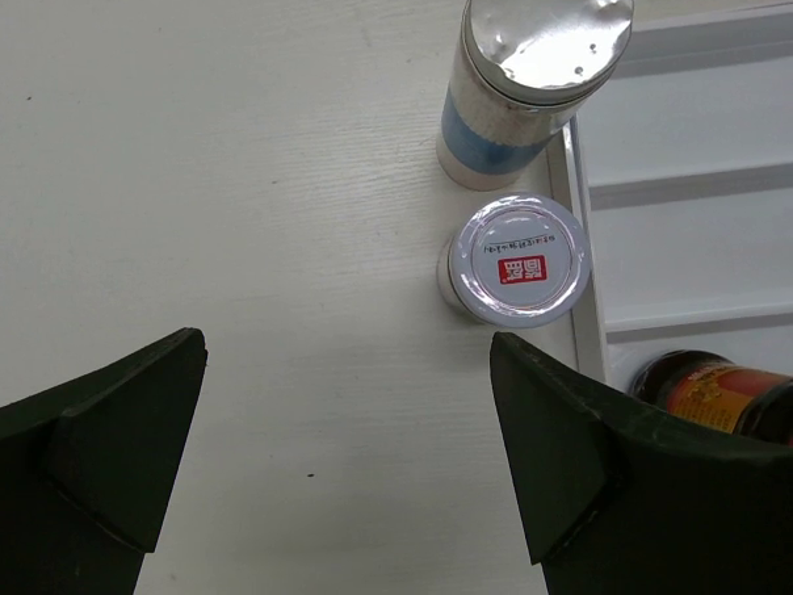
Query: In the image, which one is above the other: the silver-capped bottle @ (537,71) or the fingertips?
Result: the silver-capped bottle @ (537,71)
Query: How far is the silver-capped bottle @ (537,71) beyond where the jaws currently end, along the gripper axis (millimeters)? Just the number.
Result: 88
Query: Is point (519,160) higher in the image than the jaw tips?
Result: yes
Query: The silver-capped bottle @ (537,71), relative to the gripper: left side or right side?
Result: right
